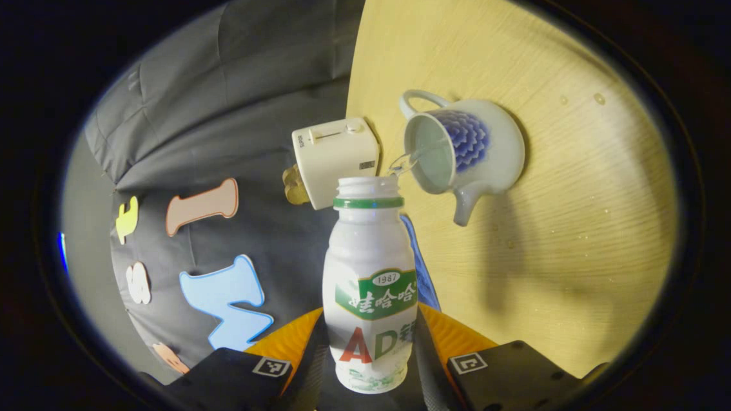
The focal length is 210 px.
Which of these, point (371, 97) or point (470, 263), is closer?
point (470, 263)

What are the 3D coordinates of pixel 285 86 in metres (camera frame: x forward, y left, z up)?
(0.540, 0.261, 0.457)

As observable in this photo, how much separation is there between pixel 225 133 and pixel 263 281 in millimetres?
643

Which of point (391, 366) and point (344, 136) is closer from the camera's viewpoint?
point (391, 366)

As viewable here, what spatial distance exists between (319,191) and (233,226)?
0.339m

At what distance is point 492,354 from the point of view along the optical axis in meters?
0.051

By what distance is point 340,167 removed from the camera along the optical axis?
1.288 feet

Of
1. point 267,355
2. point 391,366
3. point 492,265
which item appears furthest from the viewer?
point 492,265

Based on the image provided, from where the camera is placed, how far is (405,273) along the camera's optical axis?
91mm

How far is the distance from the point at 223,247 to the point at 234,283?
0.131 meters

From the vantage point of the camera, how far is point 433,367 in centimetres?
5.5

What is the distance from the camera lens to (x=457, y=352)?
6.3 centimetres

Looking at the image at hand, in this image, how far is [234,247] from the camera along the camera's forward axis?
1.671 feet

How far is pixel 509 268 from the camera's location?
0.505ft

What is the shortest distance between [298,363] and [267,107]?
2.655 ft

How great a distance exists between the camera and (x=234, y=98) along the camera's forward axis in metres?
0.504

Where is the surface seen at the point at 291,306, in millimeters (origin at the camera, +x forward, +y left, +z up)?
(461, 198, -301)

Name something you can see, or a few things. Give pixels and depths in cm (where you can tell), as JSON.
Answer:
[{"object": "open teapot", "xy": [463, 148]}, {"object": "water bottle", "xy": [369, 286]}, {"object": "toaster", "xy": [335, 158], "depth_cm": 38.3}, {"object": "table", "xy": [570, 242]}]
